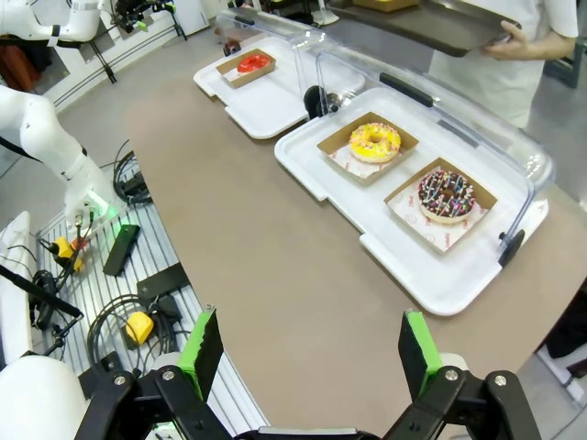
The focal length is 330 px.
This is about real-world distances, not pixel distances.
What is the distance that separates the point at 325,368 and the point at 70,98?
15.120 feet

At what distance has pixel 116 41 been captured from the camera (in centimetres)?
330.6

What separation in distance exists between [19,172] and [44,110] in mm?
3175

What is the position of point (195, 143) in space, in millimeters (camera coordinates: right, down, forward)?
(-233, -196, 747)

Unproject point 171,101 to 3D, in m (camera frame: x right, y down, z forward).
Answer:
(-0.364, -0.371, 0.896)

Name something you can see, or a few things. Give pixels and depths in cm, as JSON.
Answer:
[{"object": "yellow donut", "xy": [376, 139], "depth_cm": 59.1}]

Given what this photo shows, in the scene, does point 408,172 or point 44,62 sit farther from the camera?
point 44,62

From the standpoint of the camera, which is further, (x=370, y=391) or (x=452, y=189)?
(x=452, y=189)

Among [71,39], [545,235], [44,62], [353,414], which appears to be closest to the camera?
[353,414]

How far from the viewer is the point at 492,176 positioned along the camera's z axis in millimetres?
517

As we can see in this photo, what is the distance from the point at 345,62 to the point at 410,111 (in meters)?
0.230

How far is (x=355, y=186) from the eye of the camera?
0.568m

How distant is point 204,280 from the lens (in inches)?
21.01

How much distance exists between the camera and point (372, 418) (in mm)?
366

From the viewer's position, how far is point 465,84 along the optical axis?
0.724 meters

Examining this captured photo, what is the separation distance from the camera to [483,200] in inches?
18.57

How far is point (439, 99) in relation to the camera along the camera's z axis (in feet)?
1.230

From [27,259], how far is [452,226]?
45.27 inches
